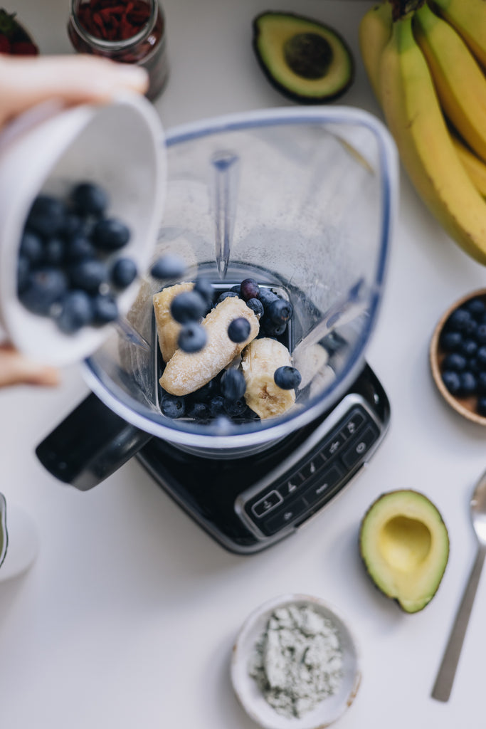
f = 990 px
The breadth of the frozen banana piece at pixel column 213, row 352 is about 2.9 cm.
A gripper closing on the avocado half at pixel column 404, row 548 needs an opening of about 6.2 cm.
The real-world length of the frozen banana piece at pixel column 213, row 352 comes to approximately 7.2 cm.
